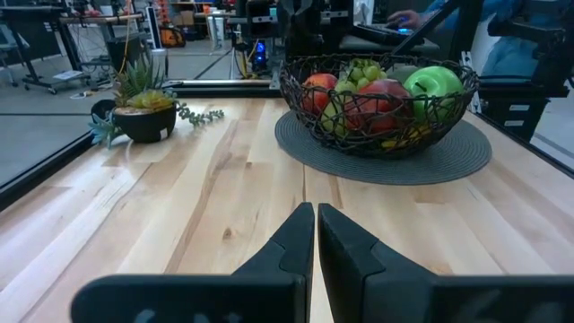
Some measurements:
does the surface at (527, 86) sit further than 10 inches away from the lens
yes
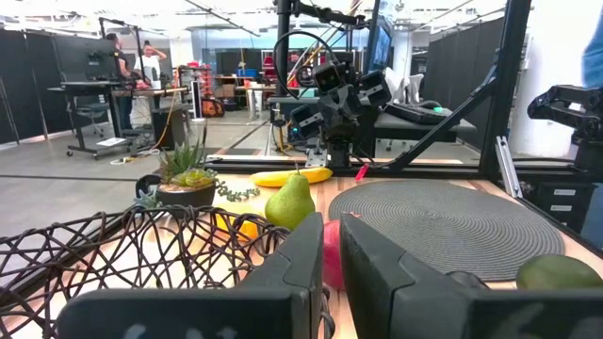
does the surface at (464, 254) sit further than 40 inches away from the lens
no
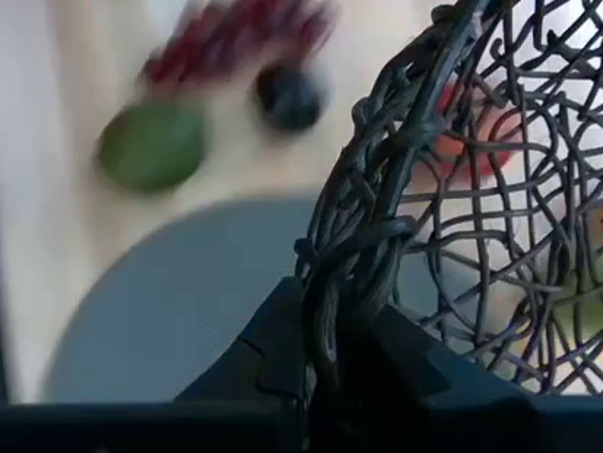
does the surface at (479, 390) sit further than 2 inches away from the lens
yes
